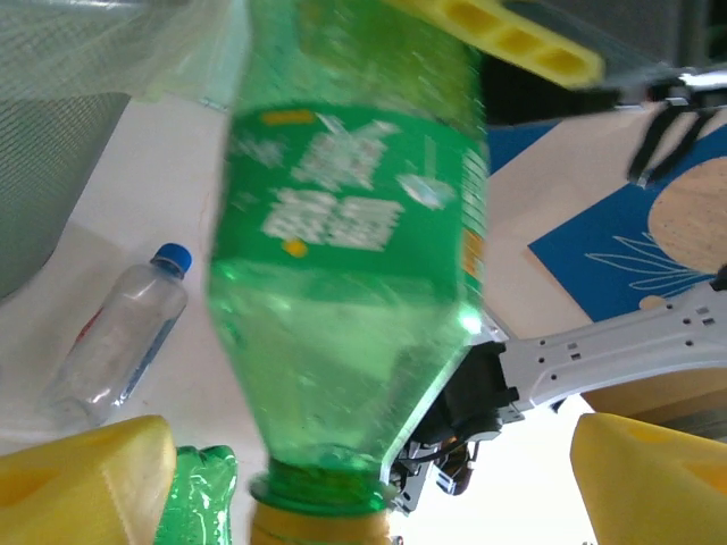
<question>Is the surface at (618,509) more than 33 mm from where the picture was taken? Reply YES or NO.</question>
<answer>YES</answer>
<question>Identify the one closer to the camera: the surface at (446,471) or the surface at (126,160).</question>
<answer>the surface at (126,160)</answer>
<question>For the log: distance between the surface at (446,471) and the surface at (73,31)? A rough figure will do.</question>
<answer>536 mm</answer>
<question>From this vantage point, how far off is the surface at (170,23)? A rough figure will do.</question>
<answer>166 mm</answer>
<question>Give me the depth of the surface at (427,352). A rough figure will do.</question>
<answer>88 mm</answer>
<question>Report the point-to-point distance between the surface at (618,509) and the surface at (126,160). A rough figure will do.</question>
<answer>497 mm</answer>
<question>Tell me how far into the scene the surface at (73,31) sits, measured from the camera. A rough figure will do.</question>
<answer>138 mm</answer>
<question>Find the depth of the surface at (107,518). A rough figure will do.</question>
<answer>73 mm</answer>
